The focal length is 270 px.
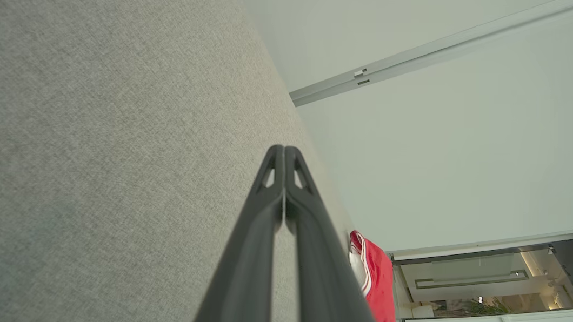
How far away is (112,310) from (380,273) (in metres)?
0.55

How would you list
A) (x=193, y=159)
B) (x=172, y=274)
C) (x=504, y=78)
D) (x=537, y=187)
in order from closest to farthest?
(x=172, y=274)
(x=193, y=159)
(x=504, y=78)
(x=537, y=187)

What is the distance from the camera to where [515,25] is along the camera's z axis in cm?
63.3

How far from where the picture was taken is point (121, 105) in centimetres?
15.5

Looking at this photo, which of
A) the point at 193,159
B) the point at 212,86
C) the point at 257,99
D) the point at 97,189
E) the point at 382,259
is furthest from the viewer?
the point at 382,259

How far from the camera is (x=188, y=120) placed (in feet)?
0.68

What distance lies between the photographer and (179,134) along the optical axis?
0.20 meters

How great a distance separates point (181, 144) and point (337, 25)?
24.38 inches

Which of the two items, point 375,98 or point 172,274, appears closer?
point 172,274

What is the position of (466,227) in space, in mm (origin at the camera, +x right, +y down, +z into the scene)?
(763, 280, 1169)

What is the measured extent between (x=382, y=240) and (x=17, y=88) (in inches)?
54.22

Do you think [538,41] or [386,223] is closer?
[538,41]

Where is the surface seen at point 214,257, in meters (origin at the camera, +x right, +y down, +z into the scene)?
(-0.056, 0.076, 0.210)

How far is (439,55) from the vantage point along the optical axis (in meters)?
0.70

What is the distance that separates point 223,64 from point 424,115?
75.2 centimetres

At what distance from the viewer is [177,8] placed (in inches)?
8.51

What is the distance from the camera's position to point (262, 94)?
0.34 meters

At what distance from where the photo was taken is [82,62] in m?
0.14

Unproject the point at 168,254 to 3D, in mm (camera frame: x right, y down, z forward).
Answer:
(-77, 61, 174)

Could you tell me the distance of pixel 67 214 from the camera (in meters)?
0.12

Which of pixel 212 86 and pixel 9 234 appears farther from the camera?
pixel 212 86

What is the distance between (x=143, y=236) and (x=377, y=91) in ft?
2.53

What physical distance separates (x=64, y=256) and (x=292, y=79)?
732 millimetres
